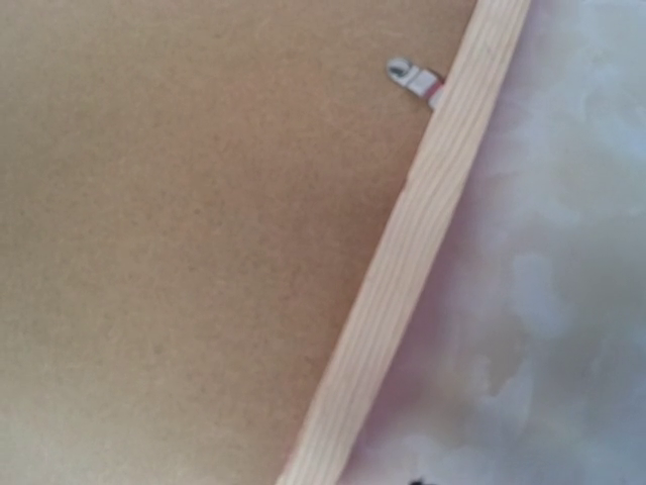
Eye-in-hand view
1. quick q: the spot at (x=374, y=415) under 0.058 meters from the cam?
nope
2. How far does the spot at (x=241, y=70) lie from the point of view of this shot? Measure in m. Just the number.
0.153
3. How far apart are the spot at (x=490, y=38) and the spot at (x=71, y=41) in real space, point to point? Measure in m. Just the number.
0.143
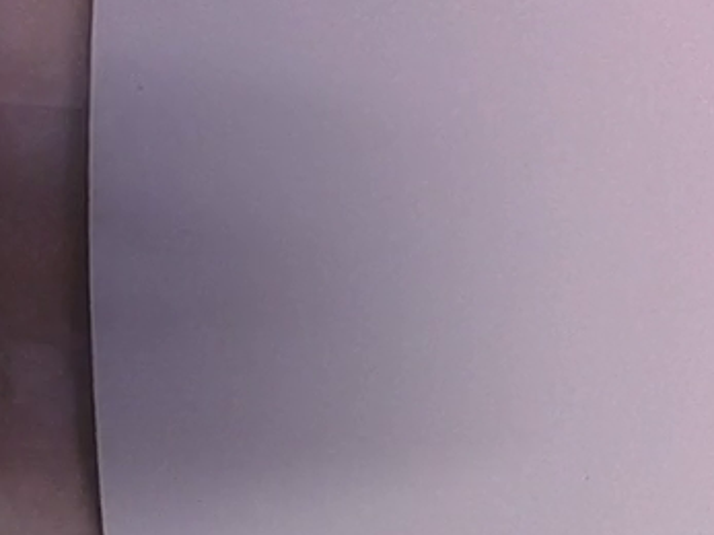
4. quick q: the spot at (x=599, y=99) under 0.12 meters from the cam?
nope
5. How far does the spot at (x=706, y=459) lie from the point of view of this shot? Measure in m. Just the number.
0.232
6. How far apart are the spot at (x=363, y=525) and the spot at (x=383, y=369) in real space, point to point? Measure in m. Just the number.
0.042
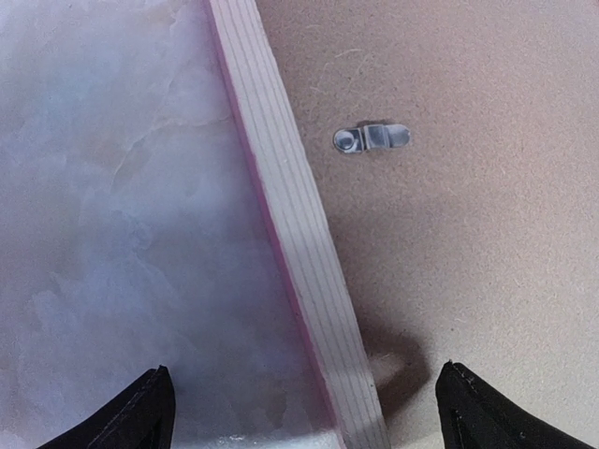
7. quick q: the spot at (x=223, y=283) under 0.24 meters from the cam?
yep
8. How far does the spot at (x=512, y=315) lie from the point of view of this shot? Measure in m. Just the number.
0.113
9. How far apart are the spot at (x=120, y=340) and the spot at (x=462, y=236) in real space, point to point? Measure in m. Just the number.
0.125
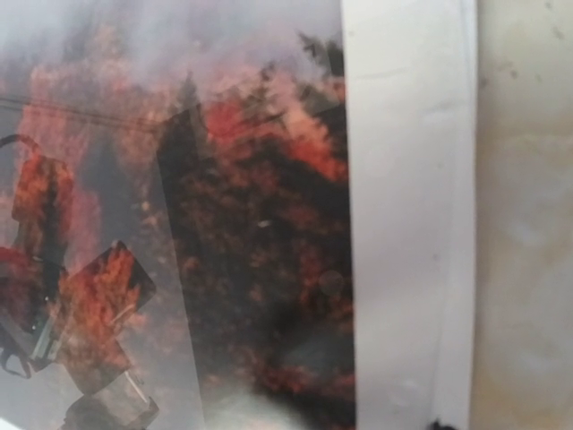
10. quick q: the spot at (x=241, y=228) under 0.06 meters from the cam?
nope
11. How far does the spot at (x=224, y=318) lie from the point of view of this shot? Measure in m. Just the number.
0.112
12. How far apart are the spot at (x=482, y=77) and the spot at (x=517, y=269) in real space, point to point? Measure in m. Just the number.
0.038
